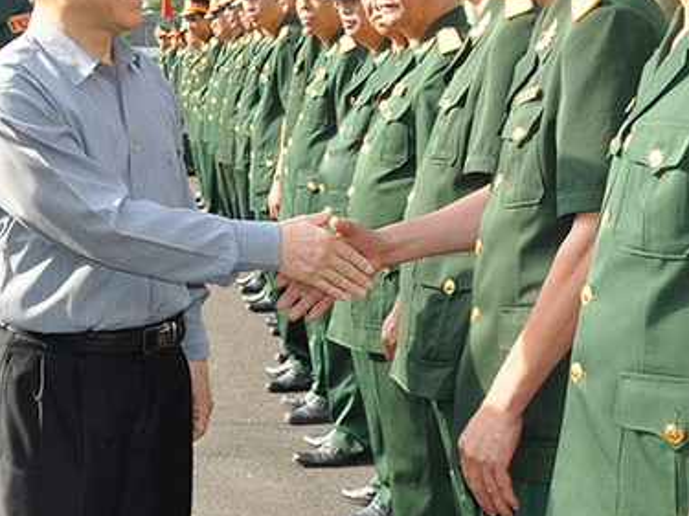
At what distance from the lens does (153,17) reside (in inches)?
1557

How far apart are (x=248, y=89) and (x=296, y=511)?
20.5 feet

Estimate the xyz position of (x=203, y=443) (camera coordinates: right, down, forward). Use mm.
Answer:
(-709, 930, 7921)

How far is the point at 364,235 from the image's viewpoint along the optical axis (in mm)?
4009

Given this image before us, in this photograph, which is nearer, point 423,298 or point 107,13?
point 107,13

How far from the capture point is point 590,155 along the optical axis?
130 inches

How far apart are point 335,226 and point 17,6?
5.06 feet

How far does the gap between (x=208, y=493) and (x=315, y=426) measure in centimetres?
140

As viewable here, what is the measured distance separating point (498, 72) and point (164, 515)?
1425mm

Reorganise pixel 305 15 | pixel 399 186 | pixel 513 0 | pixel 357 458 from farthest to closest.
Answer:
pixel 305 15, pixel 357 458, pixel 399 186, pixel 513 0

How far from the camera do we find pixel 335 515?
259 inches

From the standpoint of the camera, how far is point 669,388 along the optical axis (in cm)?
278

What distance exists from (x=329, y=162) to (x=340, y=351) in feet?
2.98

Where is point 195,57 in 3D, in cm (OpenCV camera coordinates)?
(-182, -245, 1910)

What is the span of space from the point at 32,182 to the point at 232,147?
33.7ft

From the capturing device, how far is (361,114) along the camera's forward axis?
22.2ft

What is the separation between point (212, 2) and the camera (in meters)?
17.5

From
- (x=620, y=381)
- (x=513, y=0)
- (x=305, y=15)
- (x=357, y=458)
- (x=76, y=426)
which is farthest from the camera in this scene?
(x=305, y=15)

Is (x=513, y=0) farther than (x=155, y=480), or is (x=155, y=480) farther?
(x=513, y=0)

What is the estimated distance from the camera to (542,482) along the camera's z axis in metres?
3.55

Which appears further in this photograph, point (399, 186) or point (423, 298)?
point (399, 186)

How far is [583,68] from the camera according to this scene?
339cm

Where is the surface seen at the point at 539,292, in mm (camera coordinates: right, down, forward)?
(438, 79, 3512)
